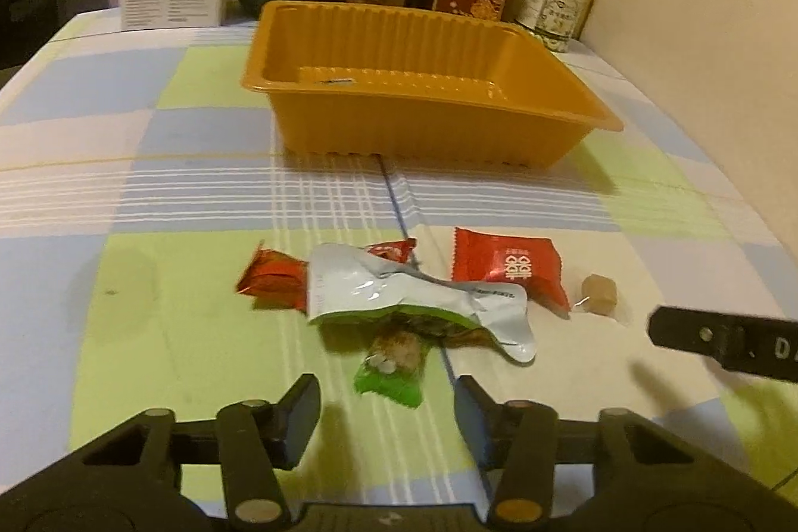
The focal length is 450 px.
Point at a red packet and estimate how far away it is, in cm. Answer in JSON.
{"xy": [531, 263], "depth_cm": 23.2}
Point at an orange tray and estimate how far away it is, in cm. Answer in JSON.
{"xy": [405, 112], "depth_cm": 27.0}
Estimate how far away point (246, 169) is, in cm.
27.9
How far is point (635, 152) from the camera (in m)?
0.416
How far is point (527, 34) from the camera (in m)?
0.401
